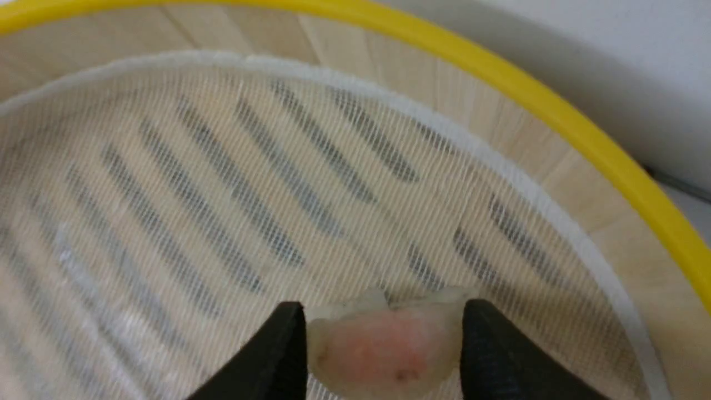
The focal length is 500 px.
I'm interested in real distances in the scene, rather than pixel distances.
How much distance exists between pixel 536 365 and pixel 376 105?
9.1 centimetres

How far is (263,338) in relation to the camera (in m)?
0.096

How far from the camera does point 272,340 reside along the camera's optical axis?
0.311 feet

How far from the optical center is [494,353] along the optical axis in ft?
0.303

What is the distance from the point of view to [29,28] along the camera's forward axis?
0.490 feet

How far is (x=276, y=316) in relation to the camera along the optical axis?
0.106 meters

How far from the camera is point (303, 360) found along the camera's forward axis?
0.110 meters

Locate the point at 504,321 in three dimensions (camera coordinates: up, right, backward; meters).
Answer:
(-0.023, 0.028, -0.102)

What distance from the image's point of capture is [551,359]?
0.290 feet

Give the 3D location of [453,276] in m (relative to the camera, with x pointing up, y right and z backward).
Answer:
(-0.019, 0.025, -0.141)

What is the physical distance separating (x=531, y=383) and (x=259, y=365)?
1.76 inches

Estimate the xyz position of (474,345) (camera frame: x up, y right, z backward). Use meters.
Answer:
(-0.028, 0.022, -0.104)

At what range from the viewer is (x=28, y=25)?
14.8cm

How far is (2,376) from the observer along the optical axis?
0.504 ft
